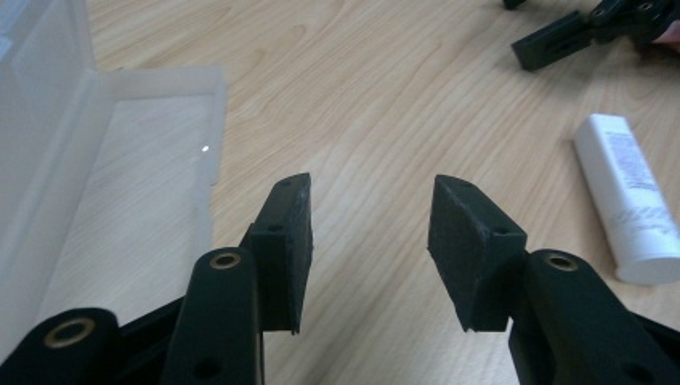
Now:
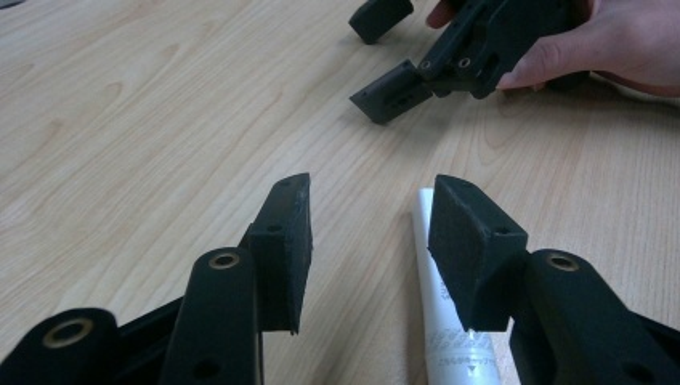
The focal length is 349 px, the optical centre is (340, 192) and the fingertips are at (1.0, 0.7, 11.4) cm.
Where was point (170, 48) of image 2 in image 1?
[338, 2]
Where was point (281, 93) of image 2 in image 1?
[441, 43]
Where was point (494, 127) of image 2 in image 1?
[635, 83]
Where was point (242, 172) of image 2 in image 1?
[422, 98]
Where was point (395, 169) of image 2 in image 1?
[551, 106]
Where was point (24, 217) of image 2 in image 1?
[255, 114]
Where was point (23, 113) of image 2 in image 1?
[233, 41]
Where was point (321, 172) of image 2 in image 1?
[488, 103]
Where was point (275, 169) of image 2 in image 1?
[448, 98]
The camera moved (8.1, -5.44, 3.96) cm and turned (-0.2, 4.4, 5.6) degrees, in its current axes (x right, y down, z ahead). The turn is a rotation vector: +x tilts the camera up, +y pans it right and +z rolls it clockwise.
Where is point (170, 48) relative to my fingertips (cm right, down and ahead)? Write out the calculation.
In image 1: (338, 2)
Lens distortion: small
With the camera's turn undone = (338, 2) rotated by (0.2, -4.4, -5.6) degrees = (292, 2)
Parallax in x = 292 - 170 = 122 px
Pixels from centre = 292 - 340 = -48 px
Depth = (focal length * move right - pixels from centre * move ahead) / parallax = (349 * 8.1 - (-48) * 3.96) / 122 = (2826.9 - (-190.08)) / 122 = 3016.98 / 122 = 24.7 cm
Right of the camera = (x - centre x) * depth / focal length = (170 - 340) * 24.7 / 349 = -12.0 cm
Down from the camera = (y - centre y) * depth / focal length = (48 - 192) * 24.7 / 349 = -10.2 cm
From the fingertips = (right, down, depth) - fingertips = (-12.0, -10.2, 24.7) - (1.0, 0.7, 11.4) = (-13.0, -10.9, 13.3) cm
Between the fingers? no
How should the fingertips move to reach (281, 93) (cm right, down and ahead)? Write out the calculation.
In image 1: (441, 43)
Lens distortion: small
With the camera's turn undone = (441, 43) rotated by (0.2, -4.4, -5.6) degrees = (398, 36)
Parallax in x = 398 - 281 = 117 px
Pixels from centre = 398 - 340 = 58 px
Depth = (focal length * move right - pixels from centre * move ahead) / parallax = (349 * 8.1 - 58 * 3.96) / 117 = (2826.9 - 229.68) / 117 = 2597.22 / 117 = 22.2 cm
Right of the camera = (x - centre x) * depth / focal length = (281 - 340) * 22.2 / 349 = -3.8 cm
Down from the camera = (y - centre y) * depth / focal length = (93 - 192) * 22.2 / 349 = -6.3 cm
From the fingertips = (right, down, depth) - fingertips = (-3.8, -6.3, 22.2) - (1.0, 0.7, 11.4) = (-4.8, -7.0, 10.8) cm
Between the fingers? no
